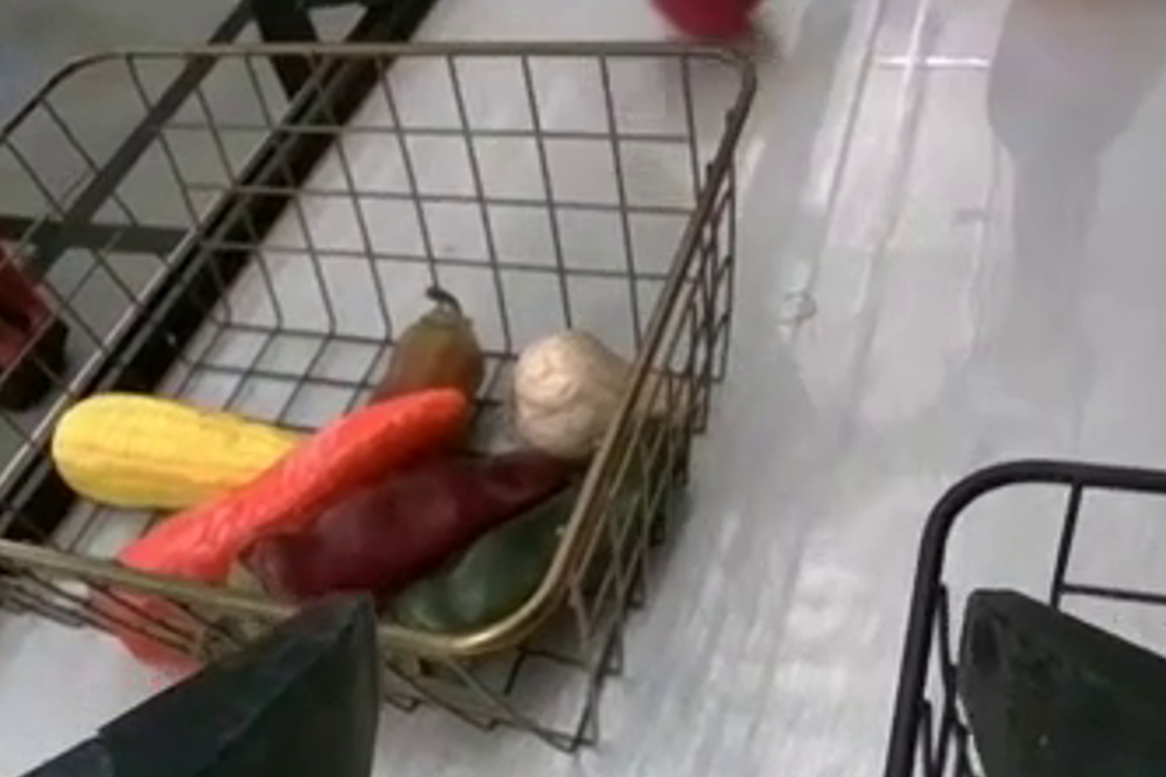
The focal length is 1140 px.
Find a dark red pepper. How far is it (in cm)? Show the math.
Position in the image: (407, 523)
Endpoints: (389, 481), (433, 565)
Size in the image = √((433 - 389)² + (565 - 481)²) = 95 px
True size ≈ 3.0 cm
Depth = focal length × true size / size in the image = 1140 × 3.0 / 95 = 36.0 cm
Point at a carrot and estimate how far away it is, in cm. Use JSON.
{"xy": [407, 425], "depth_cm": 37.9}
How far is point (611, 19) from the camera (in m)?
0.618
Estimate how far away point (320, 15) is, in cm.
67.2
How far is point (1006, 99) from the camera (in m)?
0.505
